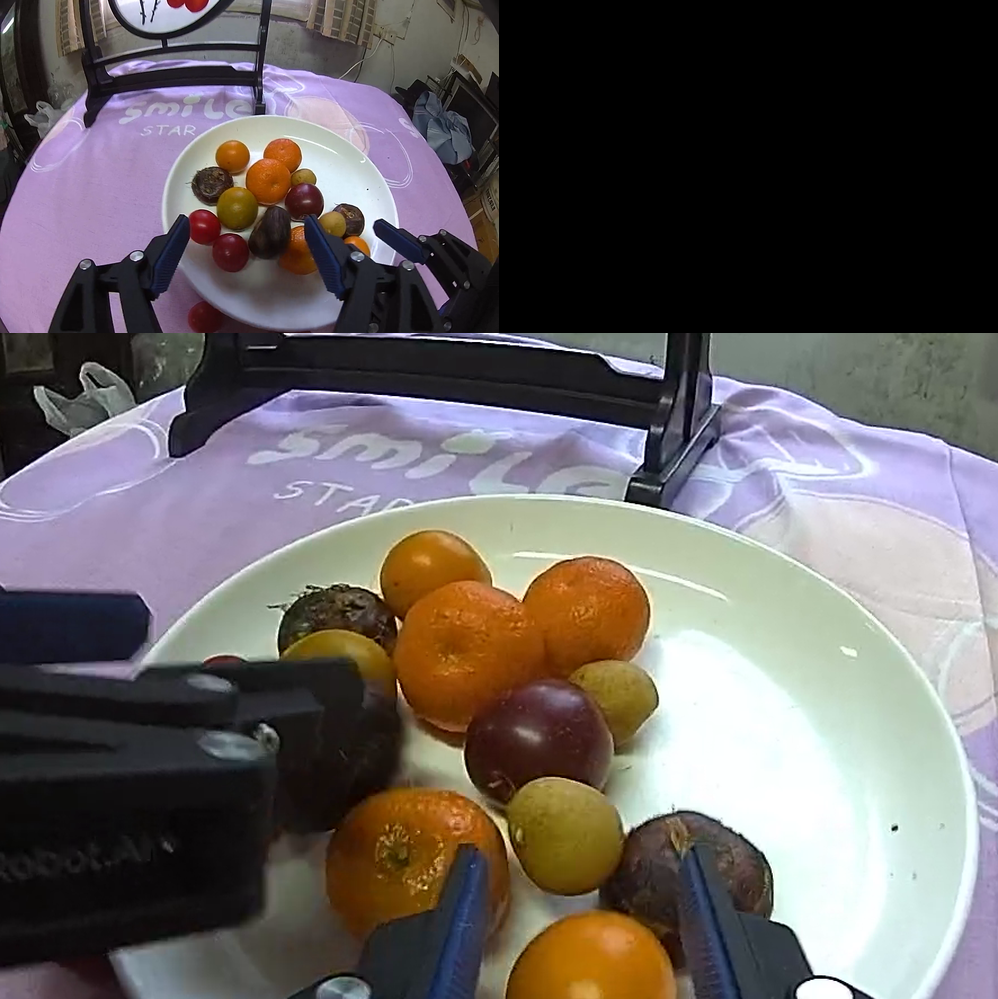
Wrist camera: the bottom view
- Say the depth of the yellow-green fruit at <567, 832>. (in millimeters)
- 152 mm.
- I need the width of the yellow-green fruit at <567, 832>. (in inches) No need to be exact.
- roughly 1 in
